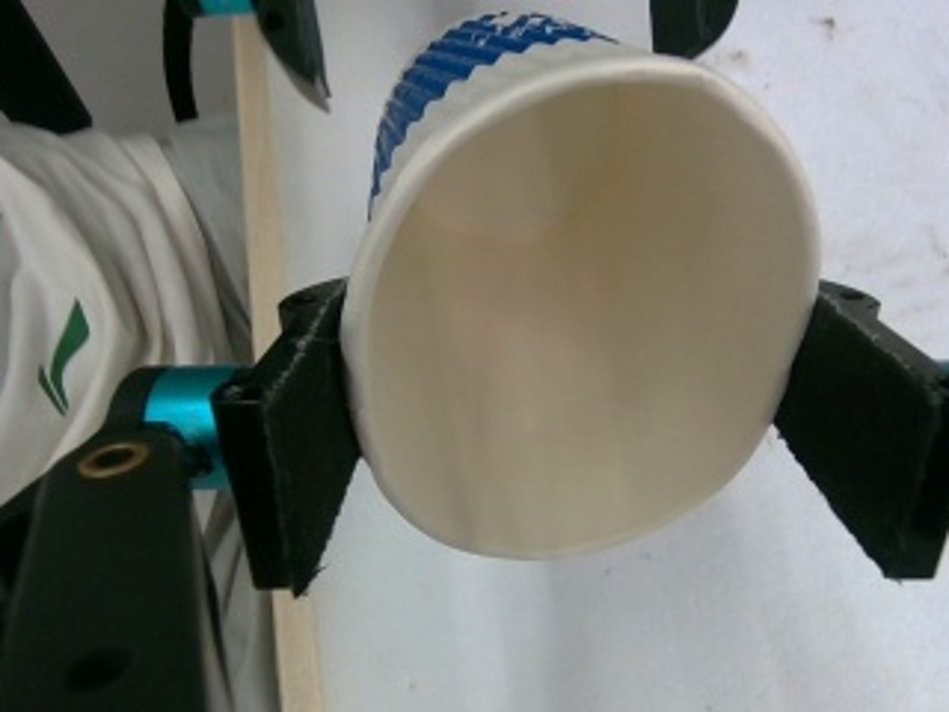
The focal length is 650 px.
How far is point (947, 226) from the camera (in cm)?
26.2
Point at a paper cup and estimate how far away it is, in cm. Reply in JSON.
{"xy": [582, 286], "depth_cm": 15.9}
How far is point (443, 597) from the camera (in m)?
0.210
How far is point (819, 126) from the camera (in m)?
0.278
